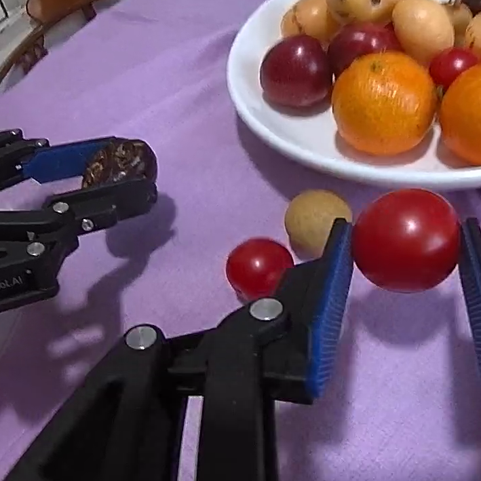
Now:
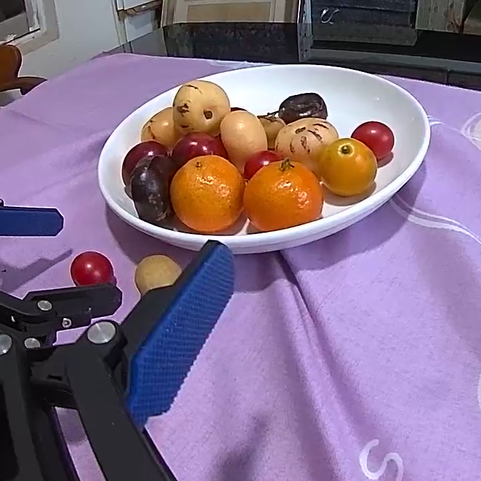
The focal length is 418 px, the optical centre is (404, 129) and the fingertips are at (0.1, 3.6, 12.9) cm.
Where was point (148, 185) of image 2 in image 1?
[297, 93]
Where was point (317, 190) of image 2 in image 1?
out of view
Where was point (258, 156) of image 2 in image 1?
[448, 55]
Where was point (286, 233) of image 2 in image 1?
out of view
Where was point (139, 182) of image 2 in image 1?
[285, 88]
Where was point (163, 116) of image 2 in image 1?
[311, 2]
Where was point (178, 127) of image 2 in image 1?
[334, 15]
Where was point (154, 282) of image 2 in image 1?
[316, 229]
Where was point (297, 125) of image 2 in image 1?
out of view
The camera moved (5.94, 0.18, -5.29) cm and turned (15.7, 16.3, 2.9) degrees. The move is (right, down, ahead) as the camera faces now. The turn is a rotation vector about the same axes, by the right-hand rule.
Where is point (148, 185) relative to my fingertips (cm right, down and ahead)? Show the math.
In image 1: (297, 93)
Lens distortion: too large to triangulate
Depth by eye ≈ 20.3 cm
Right of the camera ≈ -14.5 cm
Down from the camera ≈ 3.2 cm
From the fingertips = (right, down, depth) - fingertips = (-14.5, 3.2, 20.3) - (0.1, 3.6, 12.9) = (-14.6, -0.4, 7.4) cm
Between the fingers? no
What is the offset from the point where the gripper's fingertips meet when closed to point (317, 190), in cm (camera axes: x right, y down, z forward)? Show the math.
In image 1: out of view, so can't triangulate
Depth by eye ≈ 23.2 cm
Right of the camera = (x - centre x) × depth / focal length = (317 - 404) × 23.2 / 418 = -4.8 cm
Down from the camera = (y - centre y) × depth / focal length = (190 - 129) × 23.2 / 418 = 3.4 cm
From the fingertips = (right, down, depth) - fingertips = (-4.8, 3.4, 23.2) - (0.1, 3.6, 12.9) = (-4.9, -0.2, 10.3) cm
Between the fingers? no
